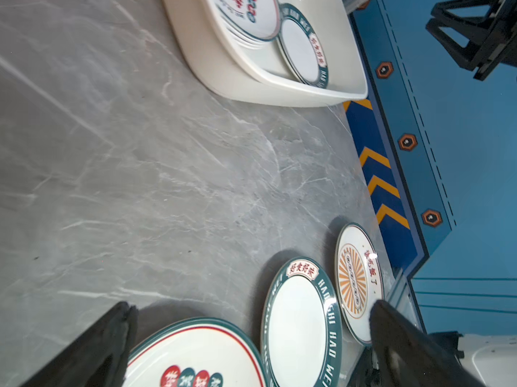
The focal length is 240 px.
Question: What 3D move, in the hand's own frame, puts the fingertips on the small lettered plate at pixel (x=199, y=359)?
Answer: left: 1.9 inches, down: 6.1 inches, forward: 2.8 inches

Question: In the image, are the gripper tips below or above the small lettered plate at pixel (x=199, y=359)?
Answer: above

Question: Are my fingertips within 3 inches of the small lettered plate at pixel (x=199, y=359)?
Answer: no

